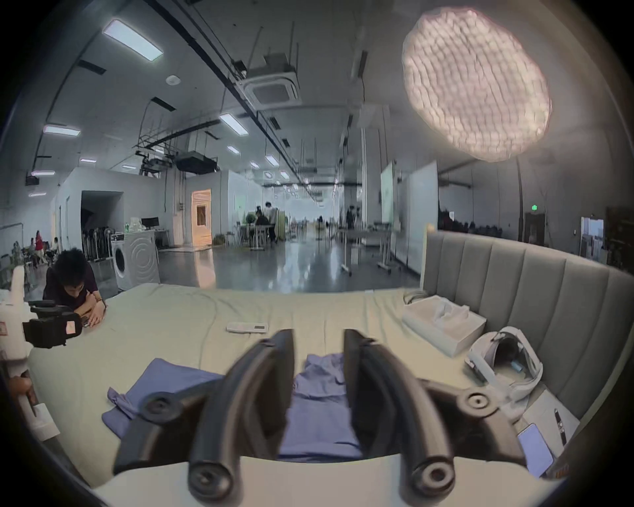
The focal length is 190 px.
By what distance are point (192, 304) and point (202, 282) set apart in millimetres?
2189

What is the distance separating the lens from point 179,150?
16.811 ft

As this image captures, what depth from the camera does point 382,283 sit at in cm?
263.4

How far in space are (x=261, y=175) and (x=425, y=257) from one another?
7106 mm

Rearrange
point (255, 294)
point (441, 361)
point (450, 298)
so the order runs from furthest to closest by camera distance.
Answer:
point (255, 294) → point (450, 298) → point (441, 361)

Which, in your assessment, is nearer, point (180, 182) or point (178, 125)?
point (178, 125)

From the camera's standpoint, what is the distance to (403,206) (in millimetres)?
3650

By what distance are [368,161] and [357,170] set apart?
1.083 meters

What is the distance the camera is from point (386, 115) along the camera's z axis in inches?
183.27

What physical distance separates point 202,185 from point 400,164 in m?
7.397

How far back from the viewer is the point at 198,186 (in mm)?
6265

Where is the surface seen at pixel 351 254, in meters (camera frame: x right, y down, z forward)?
(0.745, 0.018, 4.004)

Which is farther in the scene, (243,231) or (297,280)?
(243,231)

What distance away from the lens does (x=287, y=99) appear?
2.788 m

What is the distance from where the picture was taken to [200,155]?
530.3 centimetres

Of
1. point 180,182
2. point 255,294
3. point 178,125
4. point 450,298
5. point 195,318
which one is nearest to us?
point 195,318

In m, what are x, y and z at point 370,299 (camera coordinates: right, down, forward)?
(0.278, 0.237, 0.931)

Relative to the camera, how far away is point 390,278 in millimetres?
2887

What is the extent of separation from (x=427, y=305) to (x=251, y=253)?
16.270 feet

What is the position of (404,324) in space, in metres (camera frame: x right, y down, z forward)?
(0.342, 0.277, 0.650)

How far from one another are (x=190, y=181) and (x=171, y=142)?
1.820 m

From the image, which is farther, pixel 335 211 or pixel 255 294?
pixel 335 211

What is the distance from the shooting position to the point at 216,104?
3.247 meters
